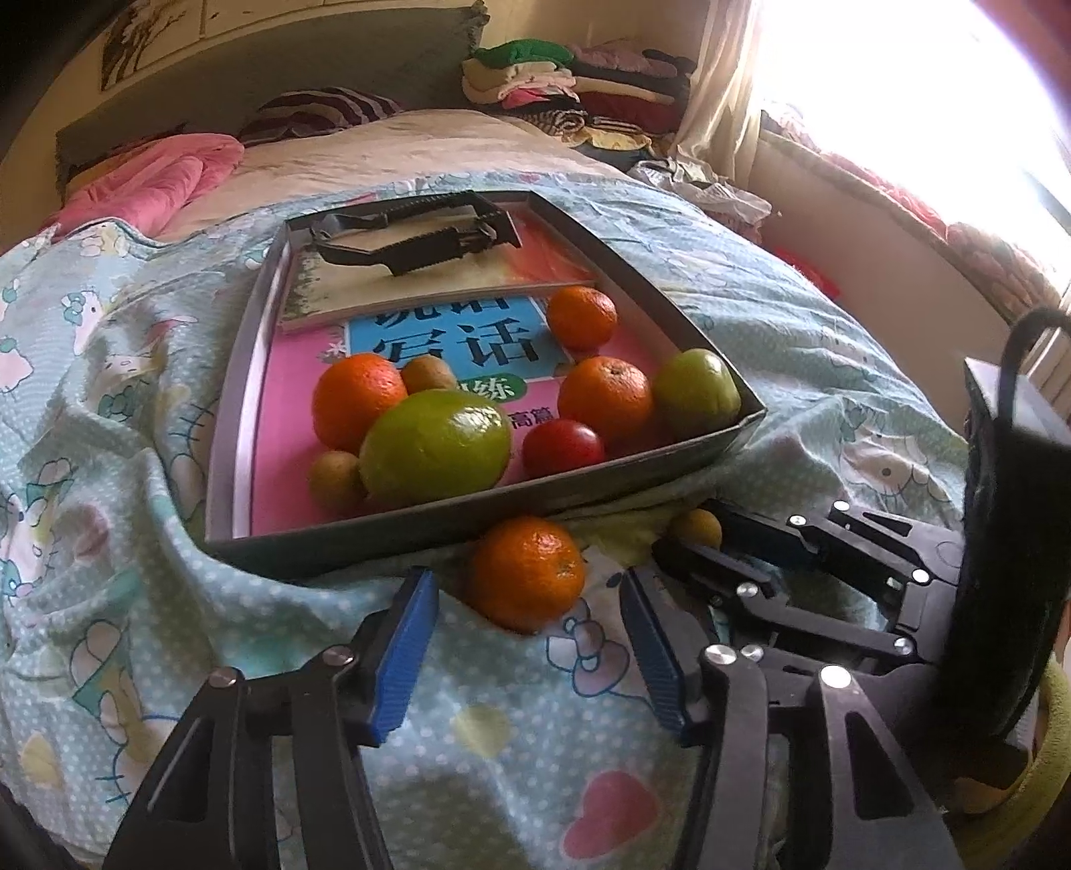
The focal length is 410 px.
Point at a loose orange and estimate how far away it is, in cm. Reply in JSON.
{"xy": [526, 581], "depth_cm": 12.2}
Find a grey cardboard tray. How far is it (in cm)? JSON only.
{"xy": [468, 515], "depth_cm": 12.7}
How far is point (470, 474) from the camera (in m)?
0.129
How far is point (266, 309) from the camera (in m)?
0.206
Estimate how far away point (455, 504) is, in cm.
12.0
